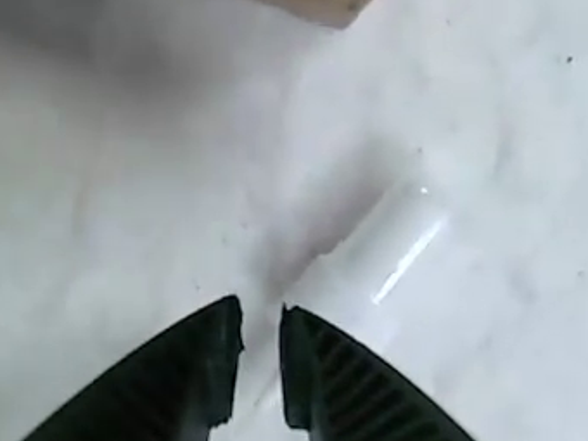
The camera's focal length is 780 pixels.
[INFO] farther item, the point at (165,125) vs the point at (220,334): point at (165,125)
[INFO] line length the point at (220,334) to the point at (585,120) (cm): 9.3
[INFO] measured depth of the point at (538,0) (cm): 16.5
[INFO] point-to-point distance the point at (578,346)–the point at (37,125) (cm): 12.9
